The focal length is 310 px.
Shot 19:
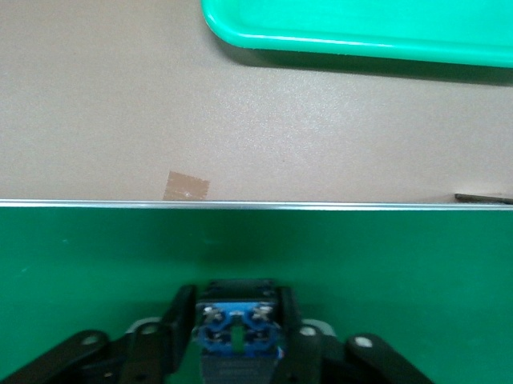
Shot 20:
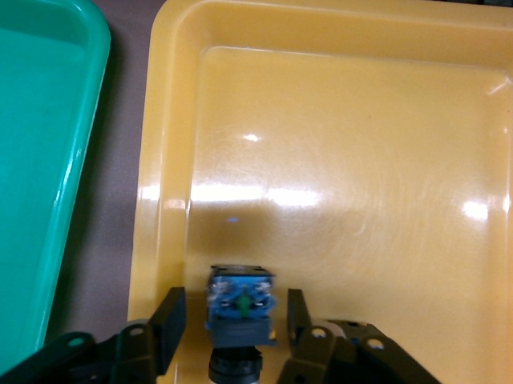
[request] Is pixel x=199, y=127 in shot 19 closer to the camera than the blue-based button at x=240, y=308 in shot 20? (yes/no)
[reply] no
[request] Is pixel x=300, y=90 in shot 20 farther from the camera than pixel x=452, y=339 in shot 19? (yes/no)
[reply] yes
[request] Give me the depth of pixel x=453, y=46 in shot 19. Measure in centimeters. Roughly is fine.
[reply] about 19 centimeters
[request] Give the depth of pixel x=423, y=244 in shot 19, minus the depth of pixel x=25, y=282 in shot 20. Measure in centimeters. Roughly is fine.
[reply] -4 centimeters
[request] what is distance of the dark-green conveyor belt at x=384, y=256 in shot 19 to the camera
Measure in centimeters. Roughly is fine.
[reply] about 15 centimeters
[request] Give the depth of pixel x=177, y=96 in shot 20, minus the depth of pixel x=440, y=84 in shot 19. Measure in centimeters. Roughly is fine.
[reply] -3 centimeters
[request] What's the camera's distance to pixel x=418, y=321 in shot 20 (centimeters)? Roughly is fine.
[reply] about 20 centimeters
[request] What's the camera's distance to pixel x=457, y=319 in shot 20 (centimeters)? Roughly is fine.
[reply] about 21 centimeters
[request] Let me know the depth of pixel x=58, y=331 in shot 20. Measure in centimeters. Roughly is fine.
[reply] about 19 centimeters
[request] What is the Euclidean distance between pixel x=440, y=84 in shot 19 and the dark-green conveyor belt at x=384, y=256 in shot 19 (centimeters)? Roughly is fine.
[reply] about 14 centimeters
